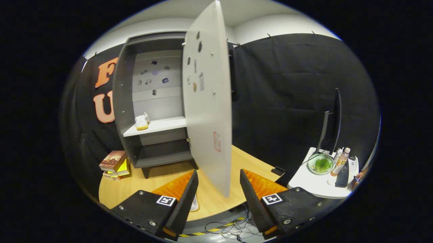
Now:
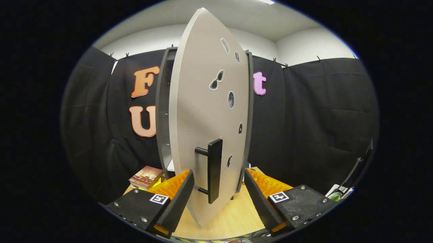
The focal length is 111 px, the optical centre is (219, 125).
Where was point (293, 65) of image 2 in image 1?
[245, 43]
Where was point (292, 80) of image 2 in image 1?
[243, 56]
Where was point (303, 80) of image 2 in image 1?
[253, 53]
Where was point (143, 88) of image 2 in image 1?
[105, 77]
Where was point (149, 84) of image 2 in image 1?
[110, 73]
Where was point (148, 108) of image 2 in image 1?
[108, 94]
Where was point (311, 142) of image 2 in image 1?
[268, 106]
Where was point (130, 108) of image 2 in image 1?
[94, 98]
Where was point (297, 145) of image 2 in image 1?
[255, 112]
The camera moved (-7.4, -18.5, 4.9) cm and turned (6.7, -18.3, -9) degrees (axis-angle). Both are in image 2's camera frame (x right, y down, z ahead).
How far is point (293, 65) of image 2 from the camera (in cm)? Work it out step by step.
Match in image 1: (245, 43)
Lens distortion: too large to triangulate
Estimated depth ≈ 88.4 cm
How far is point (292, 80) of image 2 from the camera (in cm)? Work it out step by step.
Match in image 1: (243, 56)
Lens distortion: too large to triangulate
Estimated depth ≈ 96.2 cm
